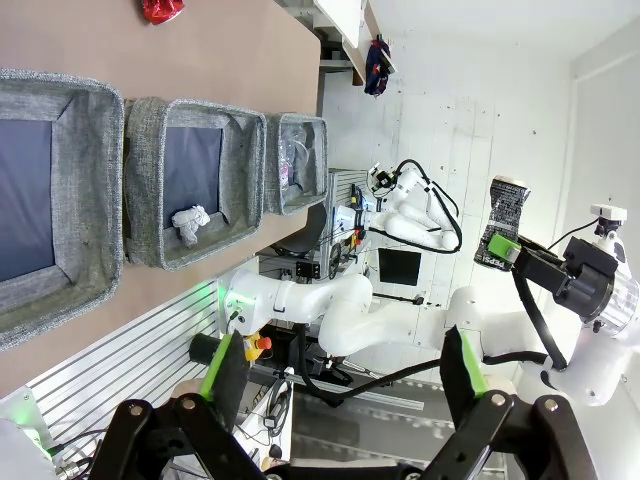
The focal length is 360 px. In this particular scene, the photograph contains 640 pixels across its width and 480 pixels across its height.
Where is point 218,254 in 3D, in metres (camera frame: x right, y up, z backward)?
(-0.210, -0.019, -0.694)

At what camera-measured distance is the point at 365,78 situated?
2447 mm

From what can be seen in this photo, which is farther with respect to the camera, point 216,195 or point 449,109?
point 449,109

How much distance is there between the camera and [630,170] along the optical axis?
5.794 feet

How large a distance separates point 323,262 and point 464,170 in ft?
6.478

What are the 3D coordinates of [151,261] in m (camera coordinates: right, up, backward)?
(-0.223, -0.021, -0.430)

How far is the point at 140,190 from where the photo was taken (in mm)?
402

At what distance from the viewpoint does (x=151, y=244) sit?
16.52 inches

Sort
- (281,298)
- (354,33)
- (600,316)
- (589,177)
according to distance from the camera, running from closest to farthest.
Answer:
(600,316), (281,298), (354,33), (589,177)

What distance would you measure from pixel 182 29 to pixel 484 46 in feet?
11.034

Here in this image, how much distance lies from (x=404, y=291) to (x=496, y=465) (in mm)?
2002

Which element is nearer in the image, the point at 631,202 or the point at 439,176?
the point at 631,202

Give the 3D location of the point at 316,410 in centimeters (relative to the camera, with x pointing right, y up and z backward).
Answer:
(-9.0, -175.8, -358.5)

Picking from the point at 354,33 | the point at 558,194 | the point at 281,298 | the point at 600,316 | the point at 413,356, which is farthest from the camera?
the point at 413,356

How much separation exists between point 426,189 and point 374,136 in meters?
1.679

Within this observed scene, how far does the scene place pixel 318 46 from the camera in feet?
3.292

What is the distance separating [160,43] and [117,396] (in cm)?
65.7

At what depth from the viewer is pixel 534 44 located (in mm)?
2586

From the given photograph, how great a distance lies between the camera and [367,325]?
893 millimetres

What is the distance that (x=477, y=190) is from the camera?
3.289m

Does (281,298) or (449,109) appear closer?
(281,298)

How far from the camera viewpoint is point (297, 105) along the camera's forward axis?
940 mm

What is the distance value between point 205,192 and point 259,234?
10.42 inches
